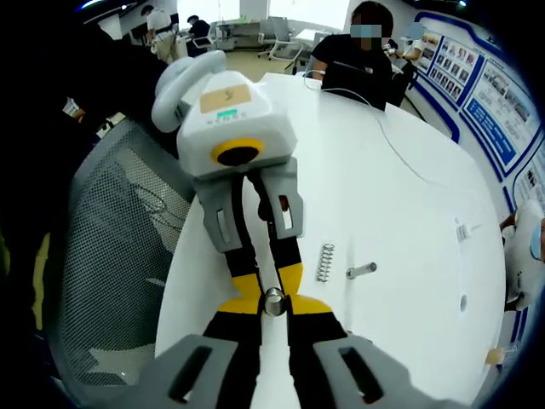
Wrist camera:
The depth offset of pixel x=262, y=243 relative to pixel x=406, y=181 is -0.074m.
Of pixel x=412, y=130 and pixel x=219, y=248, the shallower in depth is pixel x=219, y=248.
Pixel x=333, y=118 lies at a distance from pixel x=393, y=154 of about 0.175m.
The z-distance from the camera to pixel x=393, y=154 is 0.351m.
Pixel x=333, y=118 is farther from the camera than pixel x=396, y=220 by 0.119m.
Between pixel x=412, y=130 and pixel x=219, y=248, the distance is 0.655m.
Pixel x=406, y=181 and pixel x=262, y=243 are 0.334m apart.
